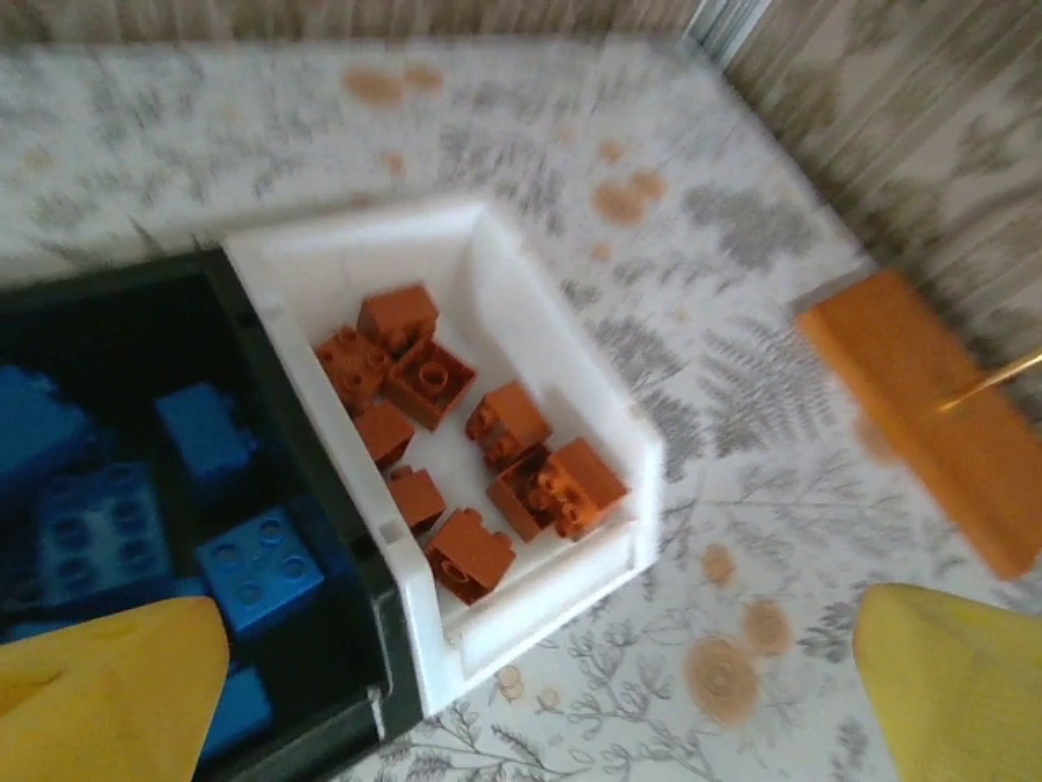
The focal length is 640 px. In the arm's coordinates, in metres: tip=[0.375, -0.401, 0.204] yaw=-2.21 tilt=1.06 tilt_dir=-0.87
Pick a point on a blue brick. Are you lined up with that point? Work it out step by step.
Blue brick: at (258, 569)
Going straight down, the gripper lands at: (379, 717)
Error right in the image ≈ -0.046 m
Error up in the image ≈ 0.045 m
Image right, in the arm's axes = (cos(yaw), sin(yaw)) = (cos(-2.21), sin(-2.21)) = (-0.597, -0.803)
Image up, in the arm's axes = (-sin(yaw), cos(yaw)) = (0.803, -0.597)
Move = error right × image right + error up × image up = -0.046 × (-0.597, -0.803) + 0.045 × (0.803, -0.597) = (0.064, 0.010) m
Goal = tip + move = (0.375, -0.401) + (0.064, 0.010) = (0.439, -0.391) m
Length of the move = √(0.064² + 0.010²) = 0.065 m
Lined up (within 0.02 m)? 0.065 ≥ 0.02, so no
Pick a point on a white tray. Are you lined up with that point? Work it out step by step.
White tray: at (310, 272)
Going straight down, the gripper lands at: (379, 717)
Error right in the image ≈ -0.049 m
Error up in the image ≈ 0.157 m
Image right, in the arm's axes = (cos(yaw), sin(yaw)) = (cos(-2.21), sin(-2.21)) = (-0.597, -0.803)
Image up, in the arm's axes = (-sin(yaw), cos(yaw)) = (0.803, -0.597)
Move = error right × image right + error up × image up = -0.049 × (-0.597, -0.803) + 0.157 × (0.803, -0.597) = (0.155, -0.054) m
Goal = tip + move = (0.375, -0.401) + (0.155, -0.054) = (0.530, -0.455) m
Length of the move = √(0.155² + (-0.054)²) = 0.164 m
Lined up (within 0.02 m)? 0.164 ≥ 0.02, so no
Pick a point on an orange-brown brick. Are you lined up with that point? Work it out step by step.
Orange-brown brick: at (508, 424)
Going straight down, the gripper lands at: (379, 717)
Error right in the image ≈ 0.047 m
Error up in the image ≈ 0.122 m
Image right, in the arm's axes = (cos(yaw), sin(yaw)) = (cos(-2.21), sin(-2.21)) = (-0.597, -0.803)
Image up, in the arm's axes = (-sin(yaw), cos(yaw)) = (0.803, -0.597)
Move = error right × image right + error up × image up = 0.047 × (-0.597, -0.803) + 0.122 × (0.803, -0.597) = (0.070, -0.111) m
Goal = tip + move = (0.375, -0.401) + (0.070, -0.111) = (0.445, -0.512) m
Length of the move = √(0.070² + (-0.111)²) = 0.131 m
Lined up (within 0.02 m)? 0.131 ≥ 0.02, so no
